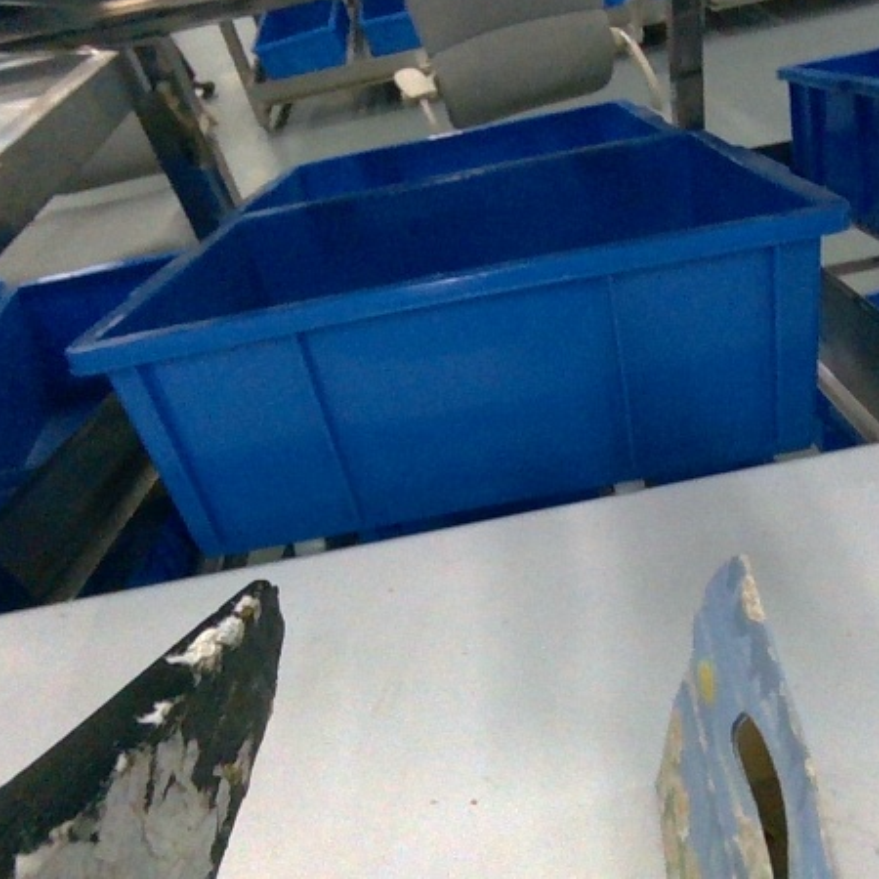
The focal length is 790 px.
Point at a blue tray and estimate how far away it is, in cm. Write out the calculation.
Pixel: (577, 321)
Endpoints: (128, 408), (818, 279)
Size in pixels = √((818 - 128)² + (408 - 279)²) = 702 px
Actual size ≈ 42.8 cm
Depth = focal length × actual size / size in pixels = 790 × 42.8 / 702 = 48.2 cm
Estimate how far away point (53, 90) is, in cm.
80.3
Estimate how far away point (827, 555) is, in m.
0.41
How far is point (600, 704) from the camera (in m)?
0.37
